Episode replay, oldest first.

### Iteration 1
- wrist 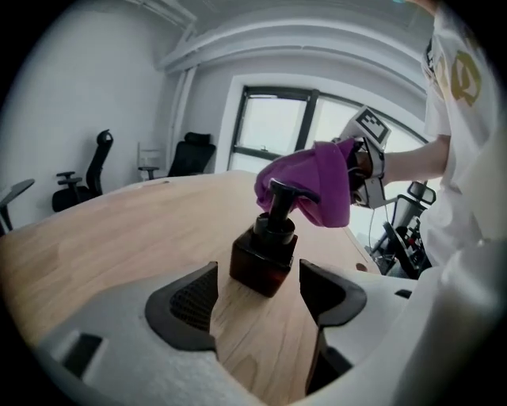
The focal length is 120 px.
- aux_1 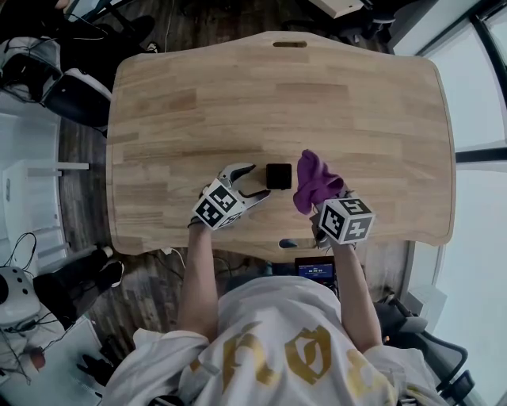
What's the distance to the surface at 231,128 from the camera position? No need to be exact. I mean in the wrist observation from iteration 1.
The surface at 231,128 sits about 144 centimetres away.

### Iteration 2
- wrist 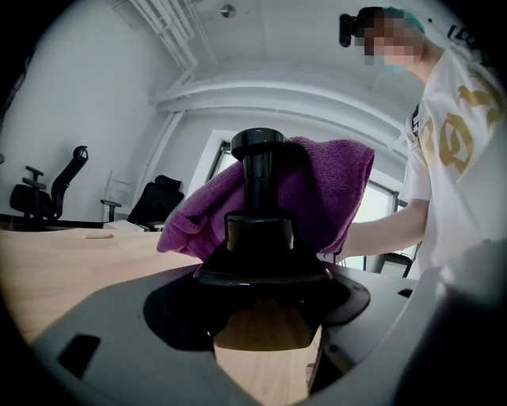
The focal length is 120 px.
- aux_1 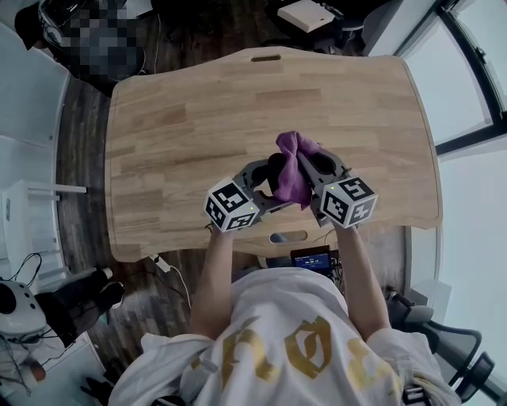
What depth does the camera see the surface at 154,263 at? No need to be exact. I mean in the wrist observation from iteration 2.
Its depth is about 28 centimetres.
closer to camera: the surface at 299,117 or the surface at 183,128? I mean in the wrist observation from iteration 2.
The surface at 299,117 is nearer the lens.
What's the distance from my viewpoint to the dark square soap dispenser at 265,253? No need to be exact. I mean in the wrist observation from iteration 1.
Estimated at 12 centimetres.
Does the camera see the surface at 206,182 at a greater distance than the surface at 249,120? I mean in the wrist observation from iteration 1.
No.
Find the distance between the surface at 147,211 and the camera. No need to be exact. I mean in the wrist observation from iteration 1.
It's roughly 22 centimetres from the lens.
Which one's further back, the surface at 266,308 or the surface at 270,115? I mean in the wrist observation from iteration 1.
I'd go with the surface at 270,115.
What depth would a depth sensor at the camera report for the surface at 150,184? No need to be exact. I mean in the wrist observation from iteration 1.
Roughly 35 centimetres.
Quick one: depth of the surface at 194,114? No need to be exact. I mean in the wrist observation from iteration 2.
Roughly 149 centimetres.
